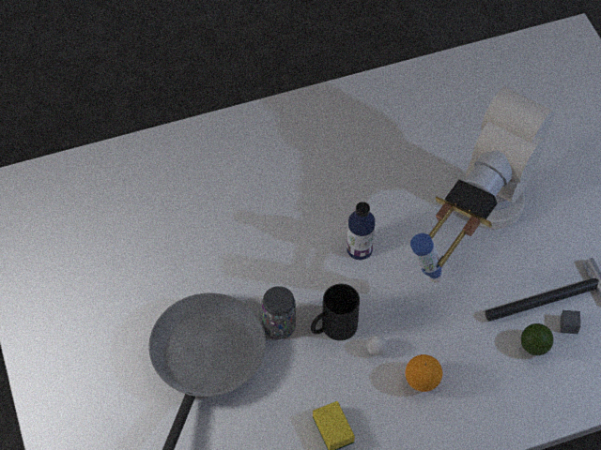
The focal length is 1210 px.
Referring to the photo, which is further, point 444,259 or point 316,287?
point 316,287

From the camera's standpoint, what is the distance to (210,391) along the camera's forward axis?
2461mm

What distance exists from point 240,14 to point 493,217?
1.500m

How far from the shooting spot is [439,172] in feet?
9.076

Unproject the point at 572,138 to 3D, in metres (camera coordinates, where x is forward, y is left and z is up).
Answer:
(2.821, -0.635, 0.203)

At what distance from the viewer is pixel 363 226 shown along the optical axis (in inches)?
99.87

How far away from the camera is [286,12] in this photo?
3861mm

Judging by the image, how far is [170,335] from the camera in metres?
2.532

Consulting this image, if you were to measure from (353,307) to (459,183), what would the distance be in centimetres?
34.1

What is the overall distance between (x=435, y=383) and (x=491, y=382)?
13.3cm

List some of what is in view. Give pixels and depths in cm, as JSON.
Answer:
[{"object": "sponge", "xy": [333, 426], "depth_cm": 238.9}, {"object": "cube", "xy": [570, 322], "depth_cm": 251.3}]

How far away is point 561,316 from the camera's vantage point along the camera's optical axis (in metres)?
2.546

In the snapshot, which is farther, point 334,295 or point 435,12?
point 435,12

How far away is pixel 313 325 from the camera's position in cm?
246.5

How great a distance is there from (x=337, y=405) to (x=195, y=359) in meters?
0.315

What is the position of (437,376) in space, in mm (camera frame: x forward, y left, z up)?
(2420, -274, -304)

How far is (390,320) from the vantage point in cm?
255.6

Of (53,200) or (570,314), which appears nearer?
(570,314)
